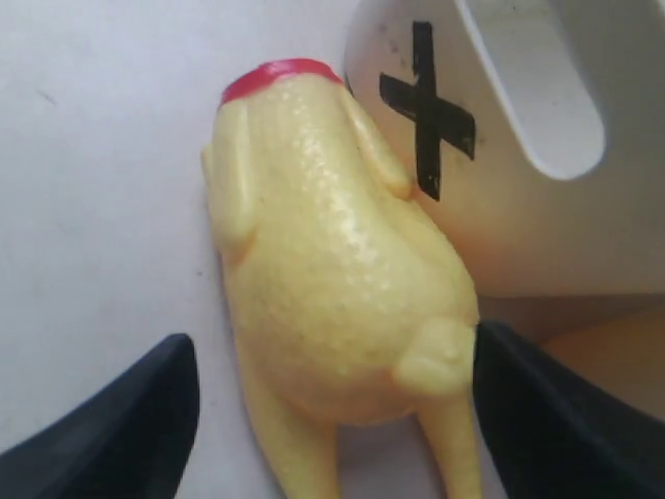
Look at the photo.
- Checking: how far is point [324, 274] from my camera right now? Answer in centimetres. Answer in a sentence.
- From where the picture was taken, point [324, 274] is about 14.5 centimetres away.
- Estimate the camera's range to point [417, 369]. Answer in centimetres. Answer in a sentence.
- From the look of it, point [417, 369] is 14.1 centimetres from the camera.
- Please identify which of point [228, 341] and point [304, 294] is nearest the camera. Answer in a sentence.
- Comparing point [228, 341] with point [304, 294], the nearer to the camera is point [304, 294].
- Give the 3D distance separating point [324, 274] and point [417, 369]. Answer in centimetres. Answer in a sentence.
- The 3D distance between point [324, 274] and point [417, 369] comes to 3.6 centimetres.
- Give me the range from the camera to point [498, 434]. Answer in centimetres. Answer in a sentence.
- Point [498, 434] lies at roughly 10.7 centimetres from the camera.
